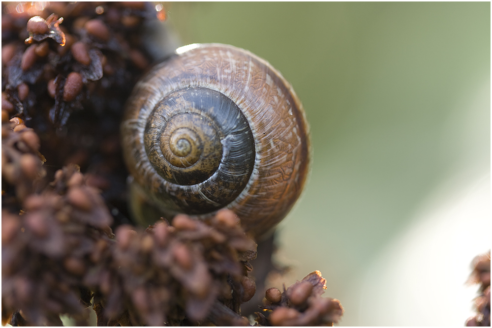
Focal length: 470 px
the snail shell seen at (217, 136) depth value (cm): 4.7
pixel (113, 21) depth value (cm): 5.1
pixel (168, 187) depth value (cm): 5.0
